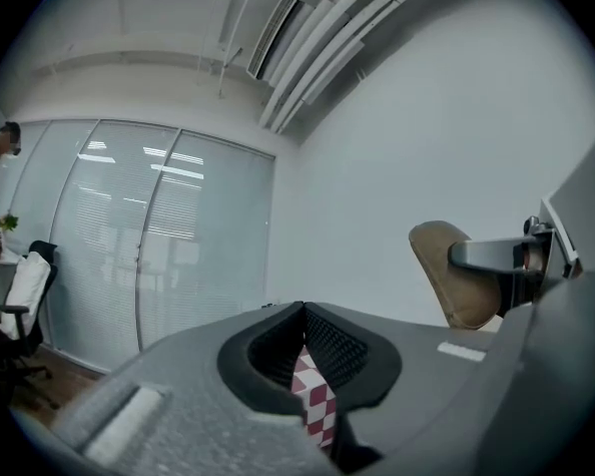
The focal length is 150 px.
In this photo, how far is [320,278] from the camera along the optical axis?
3.545ft

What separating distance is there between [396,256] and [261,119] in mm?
1925

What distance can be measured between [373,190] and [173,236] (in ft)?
4.84

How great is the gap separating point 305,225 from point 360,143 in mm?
809

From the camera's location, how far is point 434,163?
0.49 metres

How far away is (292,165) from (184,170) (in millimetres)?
1159

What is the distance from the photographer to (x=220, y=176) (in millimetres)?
1291

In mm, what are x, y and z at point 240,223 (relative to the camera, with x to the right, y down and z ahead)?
(-514, -125, 1328)

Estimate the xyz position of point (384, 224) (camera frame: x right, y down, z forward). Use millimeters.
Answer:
(446, -65, 711)

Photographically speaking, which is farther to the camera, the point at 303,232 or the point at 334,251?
the point at 303,232

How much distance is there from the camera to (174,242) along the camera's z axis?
1033 millimetres

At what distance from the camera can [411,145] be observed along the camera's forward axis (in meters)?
0.59

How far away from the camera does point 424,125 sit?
0.51 metres

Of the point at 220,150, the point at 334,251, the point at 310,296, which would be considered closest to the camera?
the point at 334,251

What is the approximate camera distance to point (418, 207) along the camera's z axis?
1.831 ft

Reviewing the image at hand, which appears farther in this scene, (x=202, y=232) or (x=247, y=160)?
(x=247, y=160)

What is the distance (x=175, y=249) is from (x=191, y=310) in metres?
0.50

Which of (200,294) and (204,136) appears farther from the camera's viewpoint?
(204,136)

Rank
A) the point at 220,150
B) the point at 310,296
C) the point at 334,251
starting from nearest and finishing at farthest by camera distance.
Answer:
the point at 334,251 < the point at 310,296 < the point at 220,150

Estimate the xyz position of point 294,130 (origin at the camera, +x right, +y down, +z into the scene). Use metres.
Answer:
(-0.045, -1.486, 1.824)

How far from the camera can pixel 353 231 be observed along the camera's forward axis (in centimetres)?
89.0

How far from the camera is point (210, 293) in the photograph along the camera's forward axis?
43.74 inches

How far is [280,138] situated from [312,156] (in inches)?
22.72
